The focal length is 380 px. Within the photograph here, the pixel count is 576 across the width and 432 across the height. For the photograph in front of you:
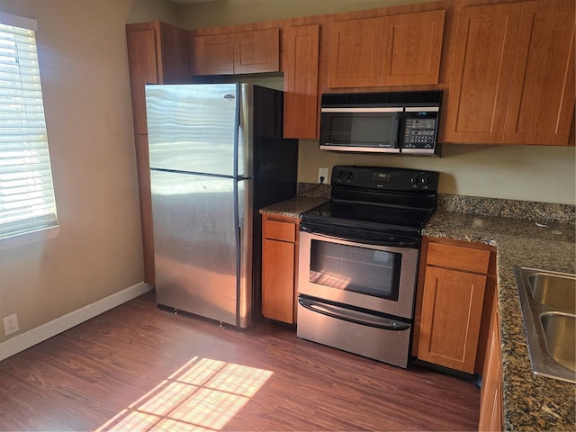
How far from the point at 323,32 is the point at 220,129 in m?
0.91

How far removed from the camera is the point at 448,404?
6.72 ft

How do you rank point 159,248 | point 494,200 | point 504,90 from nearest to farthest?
point 504,90 < point 494,200 < point 159,248

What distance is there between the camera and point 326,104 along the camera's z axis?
247cm

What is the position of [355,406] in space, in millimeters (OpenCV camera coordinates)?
(366, 1025, 2027)

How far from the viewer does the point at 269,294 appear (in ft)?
8.91

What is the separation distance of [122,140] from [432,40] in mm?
2306

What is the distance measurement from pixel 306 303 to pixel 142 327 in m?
1.23

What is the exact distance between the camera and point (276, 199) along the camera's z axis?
2811mm

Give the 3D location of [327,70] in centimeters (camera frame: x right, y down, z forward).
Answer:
(26, -96, 247)

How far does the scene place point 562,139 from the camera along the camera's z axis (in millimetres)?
1999

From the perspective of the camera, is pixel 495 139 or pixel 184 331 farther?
pixel 184 331

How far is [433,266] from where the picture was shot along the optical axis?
2.14 meters

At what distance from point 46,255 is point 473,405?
277cm

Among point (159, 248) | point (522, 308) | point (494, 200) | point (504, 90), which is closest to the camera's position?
point (522, 308)

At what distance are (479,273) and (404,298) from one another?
434 millimetres

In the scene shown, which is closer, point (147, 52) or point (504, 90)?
point (504, 90)

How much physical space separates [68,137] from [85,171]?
262mm

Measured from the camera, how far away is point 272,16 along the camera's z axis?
2.94m

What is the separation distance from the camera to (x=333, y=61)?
2.42 m

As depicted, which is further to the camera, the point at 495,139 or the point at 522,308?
the point at 495,139

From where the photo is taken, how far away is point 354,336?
7.89 feet

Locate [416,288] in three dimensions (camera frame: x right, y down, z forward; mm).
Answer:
(753, 426, 2211)
